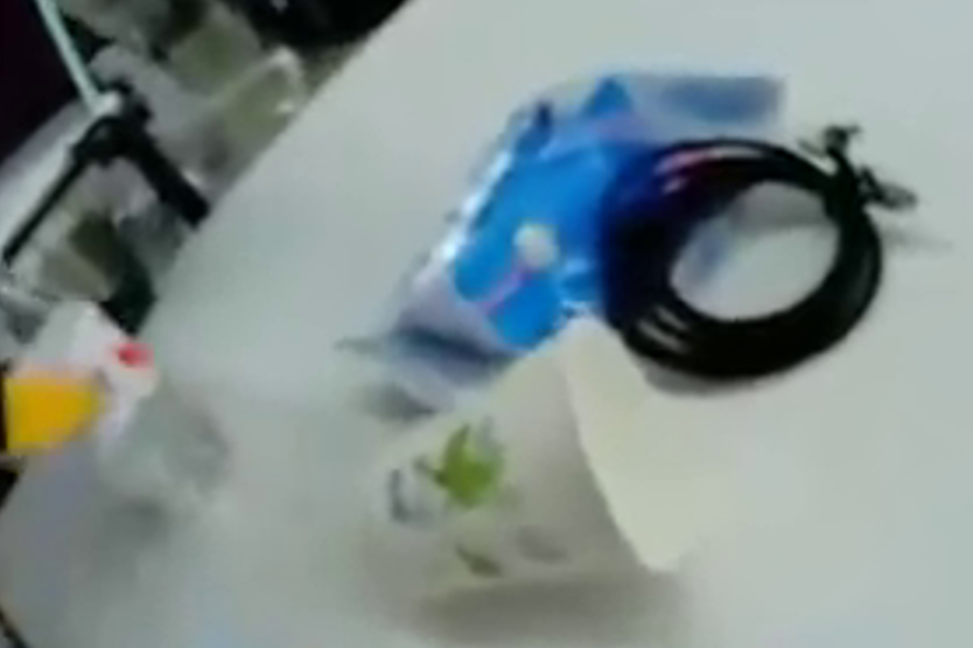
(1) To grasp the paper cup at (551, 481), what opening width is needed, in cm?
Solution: 5.8 cm
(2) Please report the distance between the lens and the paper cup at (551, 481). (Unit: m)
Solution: 0.181 m
